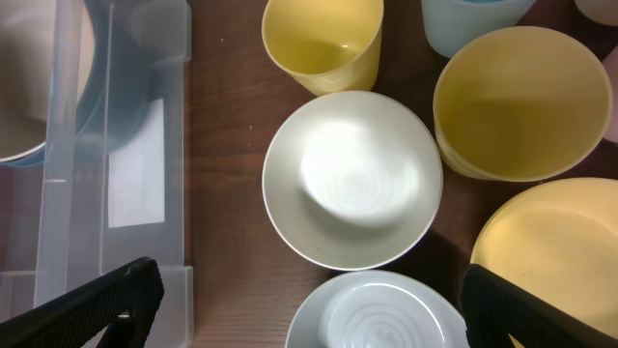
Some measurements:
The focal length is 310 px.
Looking through the camera, the white bowl at column 351, row 179 is about 0.25 m away.
Of the spot at column 457, row 242 and the spot at column 485, row 227, the more remote from the camera is the spot at column 457, row 242.
When the spot at column 327, row 103 and the spot at column 202, row 113 are compared by distance to the camera, the closer is the spot at column 327, row 103.
